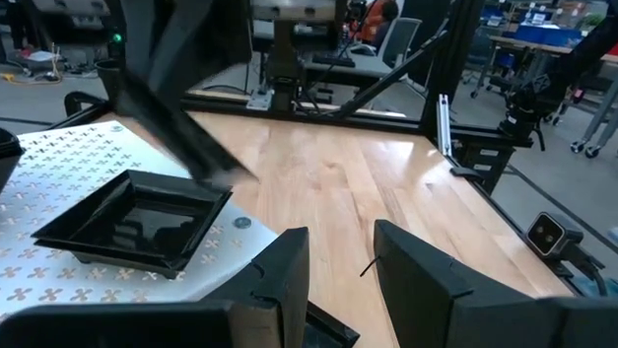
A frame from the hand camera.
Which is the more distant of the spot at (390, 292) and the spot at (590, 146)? The spot at (590, 146)
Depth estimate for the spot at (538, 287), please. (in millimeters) 370 millimeters
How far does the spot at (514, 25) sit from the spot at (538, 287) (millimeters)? 4010 millimeters
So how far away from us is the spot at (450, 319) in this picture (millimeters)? 58 millimeters
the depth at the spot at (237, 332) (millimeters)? 37 millimeters
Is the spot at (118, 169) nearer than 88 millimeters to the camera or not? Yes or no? No
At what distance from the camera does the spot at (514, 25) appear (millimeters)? 3415 millimeters
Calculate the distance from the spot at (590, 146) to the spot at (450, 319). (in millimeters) 4479 millimeters
